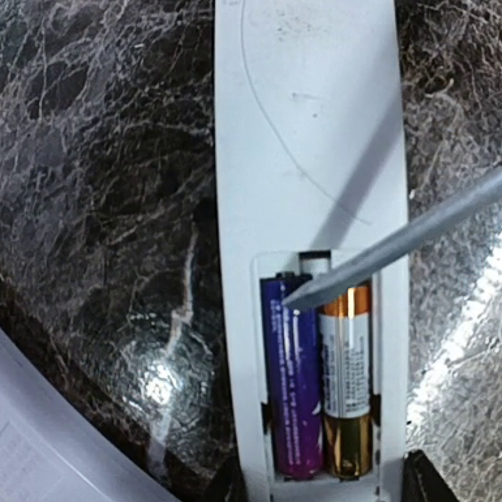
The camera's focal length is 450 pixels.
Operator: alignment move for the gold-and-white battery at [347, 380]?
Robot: Right: 0.4 centimeters, then up: 2.7 centimeters
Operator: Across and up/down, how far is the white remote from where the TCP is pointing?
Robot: Left: 0.4 centimeters, then up: 7.4 centimeters
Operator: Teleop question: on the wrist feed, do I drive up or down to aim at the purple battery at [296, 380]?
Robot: Up
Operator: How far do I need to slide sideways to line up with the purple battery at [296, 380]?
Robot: Left: 0.6 centimeters
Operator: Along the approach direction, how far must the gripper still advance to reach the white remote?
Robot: 1.8 centimeters
